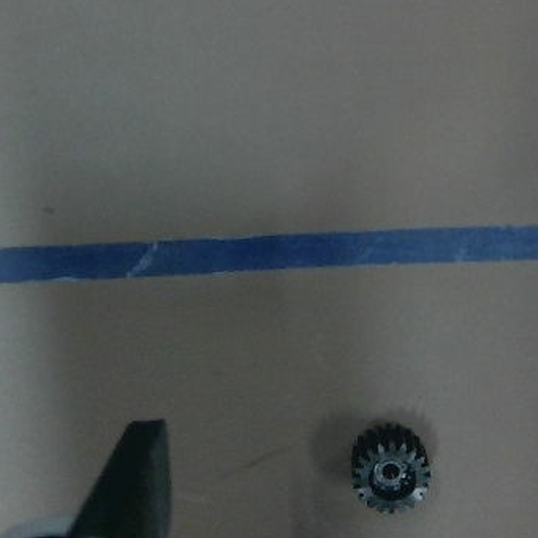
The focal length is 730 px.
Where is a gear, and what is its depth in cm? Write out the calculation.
Location: (391, 469)
Edges: (390, 424), (390, 511)
Apparent span = 511 - 424 = 87 px
True span: about 2.4 cm
Distance = focal length * true span / apparent span = 730 * 2.4 / 87 = 20.1 cm
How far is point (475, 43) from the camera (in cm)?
19.4
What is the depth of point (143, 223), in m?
0.201
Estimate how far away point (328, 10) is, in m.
0.192
